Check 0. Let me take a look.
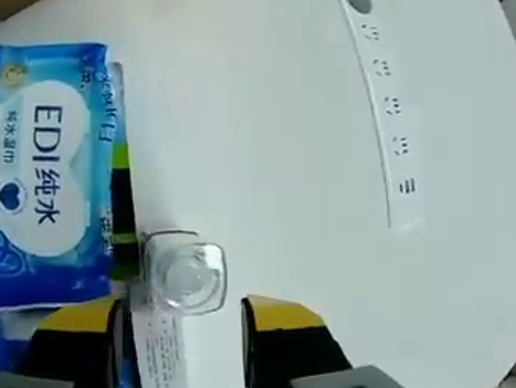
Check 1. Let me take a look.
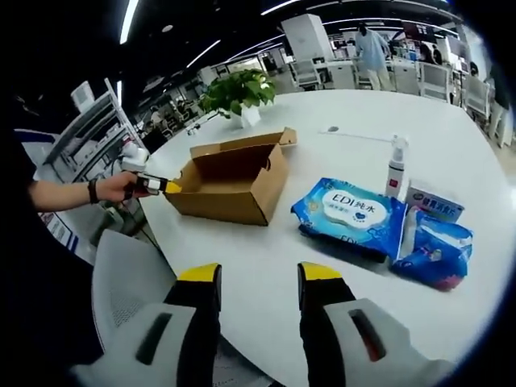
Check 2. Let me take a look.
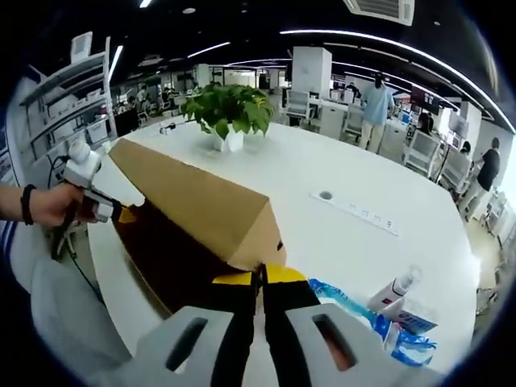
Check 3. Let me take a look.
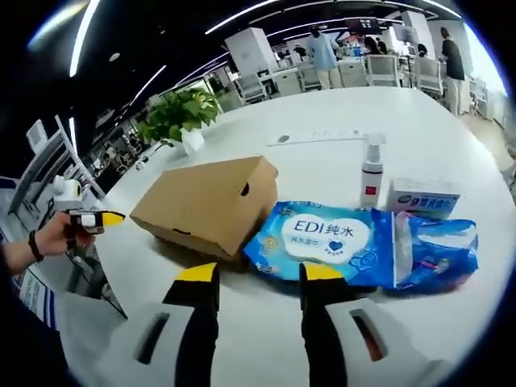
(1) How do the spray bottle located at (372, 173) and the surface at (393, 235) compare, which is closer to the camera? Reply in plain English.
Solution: Between the spray bottle located at (372, 173) and the surface at (393, 235), the one closer to the camera is the surface at (393, 235).
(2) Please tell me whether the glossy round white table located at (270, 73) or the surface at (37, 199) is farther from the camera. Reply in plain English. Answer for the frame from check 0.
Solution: Ranking the glossy round white table located at (270, 73) and the surface at (37, 199) by depth, the farther comes out as the glossy round white table located at (270, 73).
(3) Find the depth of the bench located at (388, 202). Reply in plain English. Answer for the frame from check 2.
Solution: The distance from the camera to the bench located at (388, 202) is 441 mm.
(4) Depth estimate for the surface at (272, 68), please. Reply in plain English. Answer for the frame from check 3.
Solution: The camera sees the surface at (272, 68) at a depth of 4237 mm.
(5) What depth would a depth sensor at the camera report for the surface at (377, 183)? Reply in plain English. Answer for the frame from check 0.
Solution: The distance between the lens and the surface at (377, 183) is 299 mm.
